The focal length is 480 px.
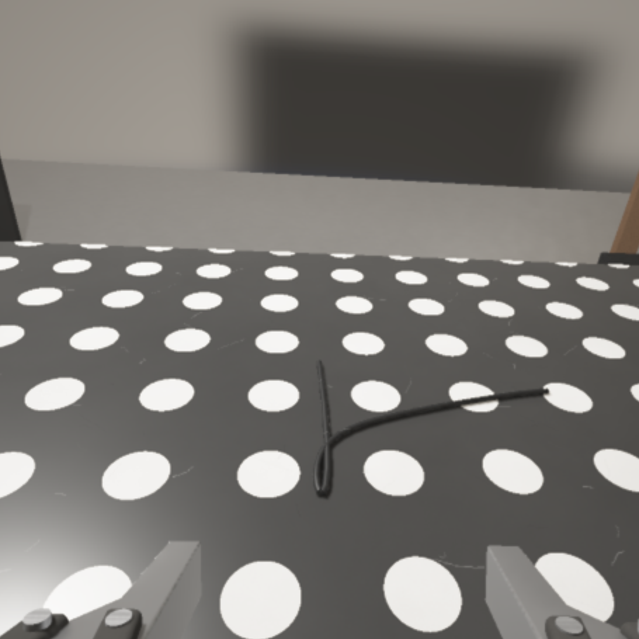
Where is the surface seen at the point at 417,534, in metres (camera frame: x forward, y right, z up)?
(0.190, 0.039, -0.086)

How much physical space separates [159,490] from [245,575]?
0.181ft

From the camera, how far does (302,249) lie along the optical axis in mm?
2822

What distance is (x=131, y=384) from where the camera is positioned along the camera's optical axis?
26.8cm

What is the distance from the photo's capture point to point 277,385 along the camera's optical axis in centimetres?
27.3

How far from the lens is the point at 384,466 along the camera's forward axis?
0.221m

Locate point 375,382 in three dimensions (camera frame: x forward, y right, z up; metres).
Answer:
(0.280, 0.033, -0.037)

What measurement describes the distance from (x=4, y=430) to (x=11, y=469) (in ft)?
0.095

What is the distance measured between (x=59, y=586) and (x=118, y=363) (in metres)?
0.138

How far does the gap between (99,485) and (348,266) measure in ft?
0.939

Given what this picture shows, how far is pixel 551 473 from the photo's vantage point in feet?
0.727

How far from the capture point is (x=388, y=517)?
0.197m

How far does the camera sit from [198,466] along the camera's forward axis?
21.7 cm

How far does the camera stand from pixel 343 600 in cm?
16.6

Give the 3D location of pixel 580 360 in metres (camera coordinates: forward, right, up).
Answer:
(0.313, 0.174, -0.027)

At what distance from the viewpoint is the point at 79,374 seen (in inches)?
10.80

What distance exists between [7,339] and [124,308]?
0.232ft

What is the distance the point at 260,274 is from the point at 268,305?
5.8 centimetres
